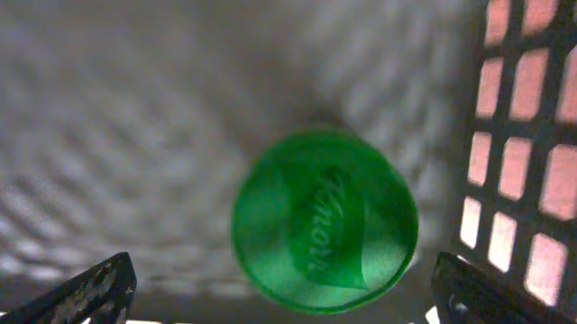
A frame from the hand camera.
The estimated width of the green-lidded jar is 0.063m.
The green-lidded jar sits 0.100m from the camera.
